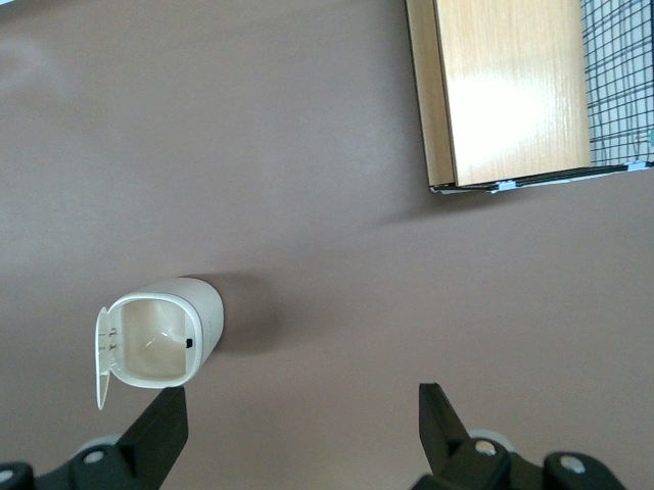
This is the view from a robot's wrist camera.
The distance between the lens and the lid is 18.5 inches.
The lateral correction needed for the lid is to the left.
